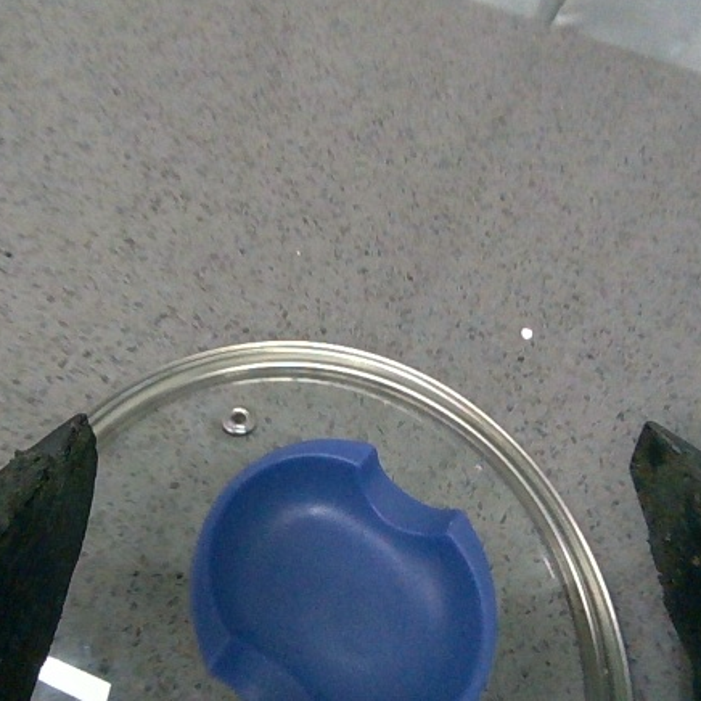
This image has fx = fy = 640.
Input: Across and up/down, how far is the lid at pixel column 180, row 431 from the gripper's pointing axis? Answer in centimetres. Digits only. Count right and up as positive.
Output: [-4.5, -5.5]
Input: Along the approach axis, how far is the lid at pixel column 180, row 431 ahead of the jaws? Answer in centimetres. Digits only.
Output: 7.0
